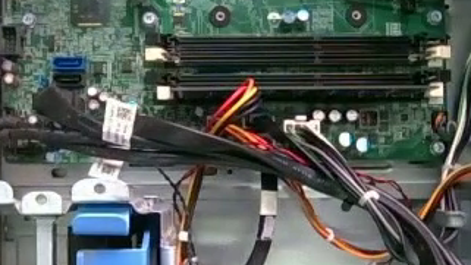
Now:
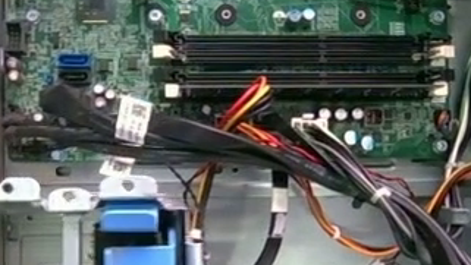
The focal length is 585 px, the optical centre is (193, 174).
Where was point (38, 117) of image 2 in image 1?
[33, 120]
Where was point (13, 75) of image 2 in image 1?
[9, 78]
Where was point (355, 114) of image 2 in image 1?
[349, 116]
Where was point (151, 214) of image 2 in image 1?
[122, 217]
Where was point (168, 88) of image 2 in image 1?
[159, 90]
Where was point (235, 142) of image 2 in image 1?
[221, 145]
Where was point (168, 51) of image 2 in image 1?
[160, 54]
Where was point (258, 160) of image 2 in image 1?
[245, 162]
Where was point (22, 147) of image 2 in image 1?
[18, 149]
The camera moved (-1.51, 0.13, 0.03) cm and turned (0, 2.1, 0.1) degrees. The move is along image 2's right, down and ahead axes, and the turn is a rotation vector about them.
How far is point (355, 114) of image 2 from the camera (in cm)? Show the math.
Match in image 1: (349, 116)
Lens distortion: small
Without the rotation = (349, 116) rotated by (0, -2.1, -0.1) degrees = (326, 116)
Disparity in x = 326 - 355 = -29 px
Pixels from centre = 326 - 193 = 133 px
Depth = (focal length × move right - pixels from centre × move ahead) / disparity = (585 × (-1.51) - 133 × 0.03) / (-29) = (-883.35 - 3.99) / (-29) = -887.34 / (-29) = 30.6 cm
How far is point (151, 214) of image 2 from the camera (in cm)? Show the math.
Match in image 1: (122, 217)
Lens distortion: small
Without the rotation = (122, 217) rotated by (0, -2.1, -0.1) degrees = (100, 217)
Disparity in x = 100 - 151 = -51 px
Pixels from centre = 100 - 193 = -93 px
Depth = (focal length × move right - pixels from centre × move ahead) / disparity = (585 × (-1.51) - (-93) × 0.03) / (-51) = (-883.35 - (-2.79)) / (-51) = -880.56 / (-51) = 17.3 cm
